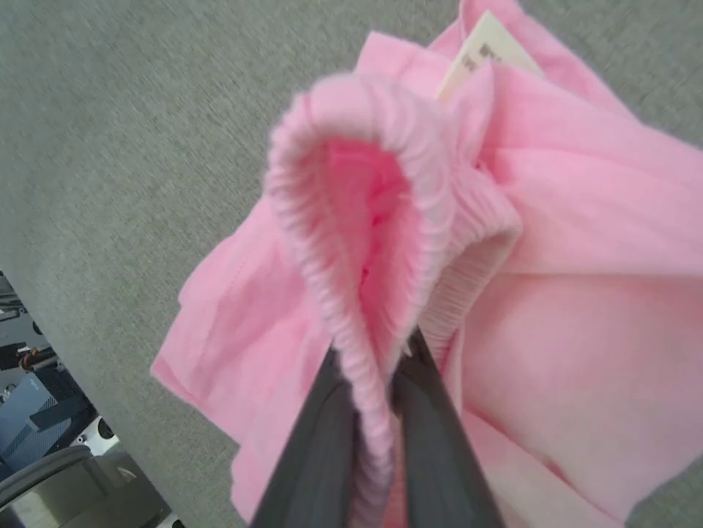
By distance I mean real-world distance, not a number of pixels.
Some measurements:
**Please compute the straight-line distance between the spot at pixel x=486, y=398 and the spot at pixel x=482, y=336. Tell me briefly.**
Straight line: 1.0 inches.

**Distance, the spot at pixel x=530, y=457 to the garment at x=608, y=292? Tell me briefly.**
About 2.8 inches.

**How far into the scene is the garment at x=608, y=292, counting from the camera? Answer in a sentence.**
It's about 5.1 inches away.

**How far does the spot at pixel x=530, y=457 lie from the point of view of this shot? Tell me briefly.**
5.4 inches, roughly.

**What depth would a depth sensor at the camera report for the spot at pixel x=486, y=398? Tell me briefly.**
Somewhere near 5.5 inches.

